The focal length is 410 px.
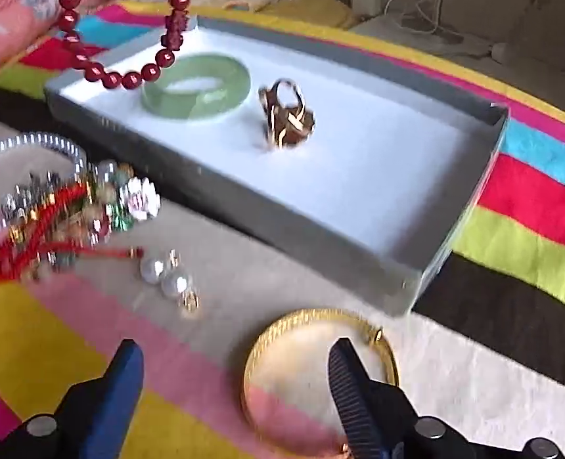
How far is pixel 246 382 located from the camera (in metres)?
0.14

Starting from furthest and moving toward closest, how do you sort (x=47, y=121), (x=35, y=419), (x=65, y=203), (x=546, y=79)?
(x=546, y=79) → (x=47, y=121) → (x=65, y=203) → (x=35, y=419)

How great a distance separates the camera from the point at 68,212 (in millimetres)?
175

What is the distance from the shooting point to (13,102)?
0.31 m

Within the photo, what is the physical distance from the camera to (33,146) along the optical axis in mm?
255

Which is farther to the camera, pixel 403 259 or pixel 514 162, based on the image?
pixel 514 162

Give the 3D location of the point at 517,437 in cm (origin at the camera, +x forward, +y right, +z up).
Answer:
(12.6, 9.7, -8.0)

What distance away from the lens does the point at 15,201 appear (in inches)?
7.90

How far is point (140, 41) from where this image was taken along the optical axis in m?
0.31

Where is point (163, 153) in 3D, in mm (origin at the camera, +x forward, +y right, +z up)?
(196, -59, 39)

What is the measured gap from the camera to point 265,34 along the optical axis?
12.64 inches

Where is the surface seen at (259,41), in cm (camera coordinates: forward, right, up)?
(32.6, -1.7, 16.4)

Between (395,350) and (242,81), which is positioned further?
(242,81)

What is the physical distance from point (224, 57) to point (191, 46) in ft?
0.28

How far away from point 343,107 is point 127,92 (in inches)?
6.64

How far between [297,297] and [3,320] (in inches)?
5.54

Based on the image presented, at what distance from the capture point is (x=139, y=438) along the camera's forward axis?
12.7 centimetres

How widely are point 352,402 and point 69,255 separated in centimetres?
15.0

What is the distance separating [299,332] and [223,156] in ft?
0.39

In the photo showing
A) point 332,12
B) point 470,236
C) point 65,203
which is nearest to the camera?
point 65,203

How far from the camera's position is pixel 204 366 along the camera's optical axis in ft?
0.49

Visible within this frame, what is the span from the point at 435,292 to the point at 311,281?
58 millimetres

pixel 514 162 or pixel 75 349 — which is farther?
pixel 514 162
